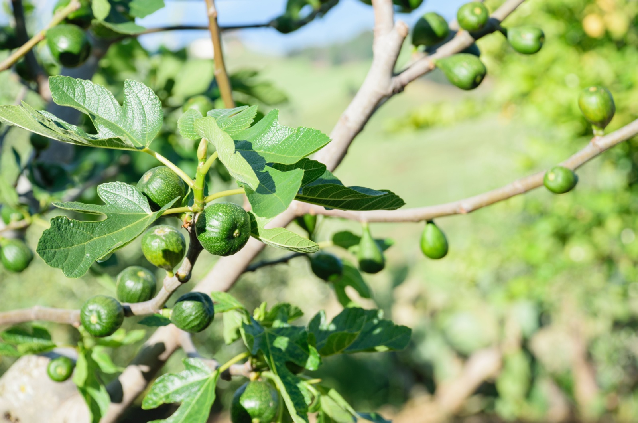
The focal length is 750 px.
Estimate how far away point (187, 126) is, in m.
0.492
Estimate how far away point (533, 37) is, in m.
0.749
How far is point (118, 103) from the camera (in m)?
0.506
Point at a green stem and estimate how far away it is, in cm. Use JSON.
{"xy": [170, 165], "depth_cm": 50.4}
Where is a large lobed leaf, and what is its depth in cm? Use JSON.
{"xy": [99, 234], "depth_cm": 46.6}
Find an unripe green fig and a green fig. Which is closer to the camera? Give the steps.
Unripe green fig: pixel (223, 228), depth ≈ 46.3 cm
Green fig: pixel (463, 70), depth ≈ 70.4 cm
Compare the depths: 46.3 < 70.4
Closer to the camera: unripe green fig
